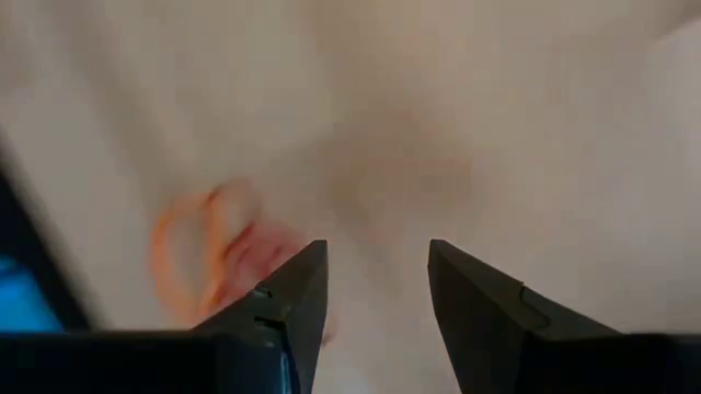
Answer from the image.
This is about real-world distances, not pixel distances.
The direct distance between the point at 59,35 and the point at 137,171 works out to 8.1 cm.
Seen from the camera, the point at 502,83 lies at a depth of 16.5 cm.
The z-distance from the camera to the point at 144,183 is 20.0 cm.
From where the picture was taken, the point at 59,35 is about 18.9 cm away.
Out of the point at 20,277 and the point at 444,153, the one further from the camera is the point at 20,277.
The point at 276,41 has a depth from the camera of 17.5 cm.
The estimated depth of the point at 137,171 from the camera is 19.9 cm.
